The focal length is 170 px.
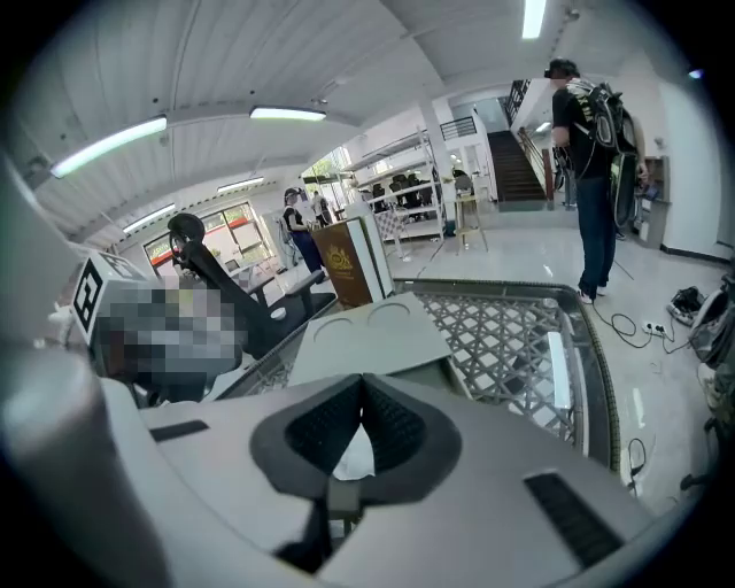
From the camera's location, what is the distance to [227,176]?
8.768 feet

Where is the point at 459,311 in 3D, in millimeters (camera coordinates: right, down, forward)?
(201, 46, 343)

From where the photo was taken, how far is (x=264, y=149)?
2.671m

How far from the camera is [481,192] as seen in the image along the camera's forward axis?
13.278 feet

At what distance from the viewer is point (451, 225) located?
2836mm

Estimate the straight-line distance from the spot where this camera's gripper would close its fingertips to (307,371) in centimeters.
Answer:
17.6

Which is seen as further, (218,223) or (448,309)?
(218,223)

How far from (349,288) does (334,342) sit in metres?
0.189

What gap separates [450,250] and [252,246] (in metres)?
5.464

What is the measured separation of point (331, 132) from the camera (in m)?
2.928

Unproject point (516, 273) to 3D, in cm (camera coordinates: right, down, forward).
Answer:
(150.4, -16.4, 141.0)

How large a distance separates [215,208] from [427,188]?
566.5 cm

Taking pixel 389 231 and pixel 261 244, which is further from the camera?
pixel 261 244

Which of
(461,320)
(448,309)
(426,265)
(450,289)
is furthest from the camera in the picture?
(426,265)

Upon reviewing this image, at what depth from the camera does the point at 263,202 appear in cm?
468.3

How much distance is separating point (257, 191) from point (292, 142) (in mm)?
2455

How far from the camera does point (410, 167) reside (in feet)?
8.808

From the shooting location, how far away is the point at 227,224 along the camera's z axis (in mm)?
4207

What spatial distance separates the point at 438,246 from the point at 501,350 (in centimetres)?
270.9

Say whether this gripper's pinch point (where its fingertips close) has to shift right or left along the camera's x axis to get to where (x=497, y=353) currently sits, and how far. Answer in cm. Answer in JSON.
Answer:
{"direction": "right", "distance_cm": 21.8}

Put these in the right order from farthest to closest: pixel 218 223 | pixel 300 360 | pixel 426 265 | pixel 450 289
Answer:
pixel 218 223, pixel 426 265, pixel 450 289, pixel 300 360

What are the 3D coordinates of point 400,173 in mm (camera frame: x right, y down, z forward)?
(701, -2372, 3111)

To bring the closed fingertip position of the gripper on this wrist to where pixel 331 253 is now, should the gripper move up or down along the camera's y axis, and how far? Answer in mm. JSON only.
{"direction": "up", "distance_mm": 146}

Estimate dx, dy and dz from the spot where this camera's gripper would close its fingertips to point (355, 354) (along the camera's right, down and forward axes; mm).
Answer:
(-9, 44, 145)

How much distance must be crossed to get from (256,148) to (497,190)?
18.757 ft

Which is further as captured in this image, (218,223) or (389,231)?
(218,223)

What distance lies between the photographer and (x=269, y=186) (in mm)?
4697
